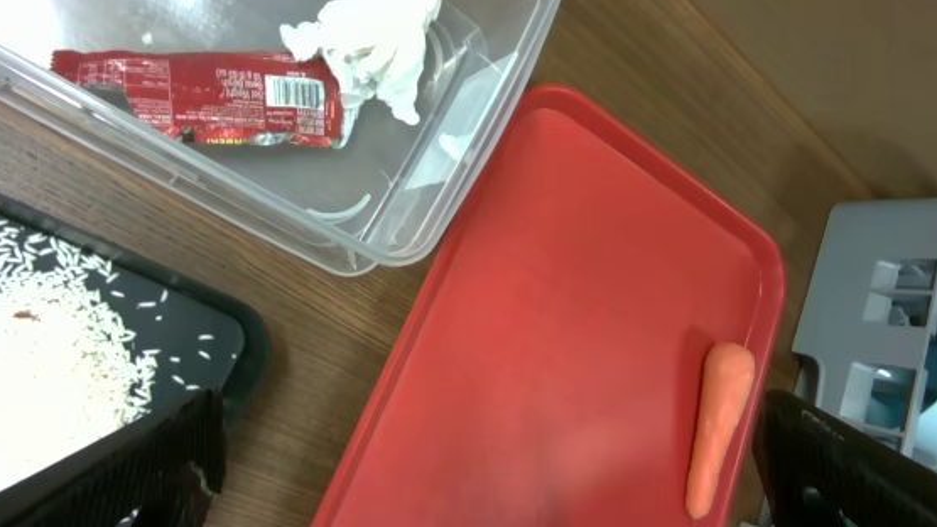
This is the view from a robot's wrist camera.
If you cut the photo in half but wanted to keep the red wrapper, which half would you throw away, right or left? right
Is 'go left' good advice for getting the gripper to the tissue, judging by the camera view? yes
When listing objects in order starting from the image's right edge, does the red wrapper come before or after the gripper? after
